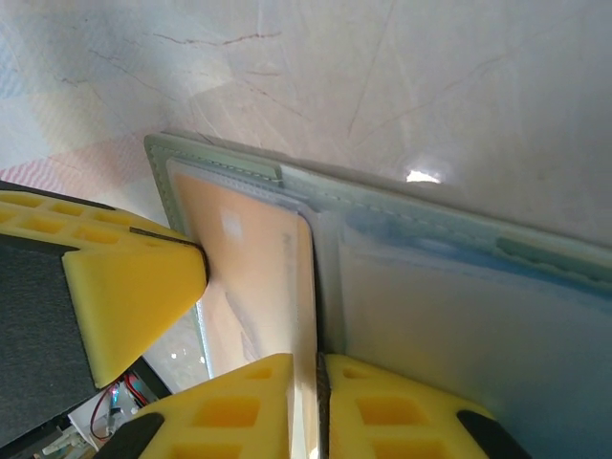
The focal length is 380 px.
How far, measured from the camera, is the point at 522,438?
0.207 feet

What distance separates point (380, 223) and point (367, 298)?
0.64 inches

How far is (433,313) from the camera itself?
6.4cm

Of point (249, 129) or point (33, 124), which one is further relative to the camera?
point (33, 124)

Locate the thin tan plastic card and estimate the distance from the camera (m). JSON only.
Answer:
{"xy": [244, 258], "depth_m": 0.097}

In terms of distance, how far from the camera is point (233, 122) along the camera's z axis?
8.5cm

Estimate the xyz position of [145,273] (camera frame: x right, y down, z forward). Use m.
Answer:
(-0.040, 0.011, 0.095)

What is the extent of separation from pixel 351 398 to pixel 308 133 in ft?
0.16

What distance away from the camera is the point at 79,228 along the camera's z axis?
0.10m

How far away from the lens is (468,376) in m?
0.07

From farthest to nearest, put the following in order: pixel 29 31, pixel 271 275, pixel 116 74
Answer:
pixel 29 31 → pixel 116 74 → pixel 271 275

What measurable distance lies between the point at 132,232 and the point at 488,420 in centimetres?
9.6

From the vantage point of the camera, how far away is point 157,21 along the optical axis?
0.09 m

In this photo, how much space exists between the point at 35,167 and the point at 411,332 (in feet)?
0.97

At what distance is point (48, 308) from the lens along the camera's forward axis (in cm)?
8.1

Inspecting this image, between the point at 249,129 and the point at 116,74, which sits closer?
the point at 249,129

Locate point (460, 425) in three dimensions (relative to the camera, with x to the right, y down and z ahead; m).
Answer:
(0.025, 0.030, 0.058)

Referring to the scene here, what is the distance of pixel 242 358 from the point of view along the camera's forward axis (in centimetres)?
12.5
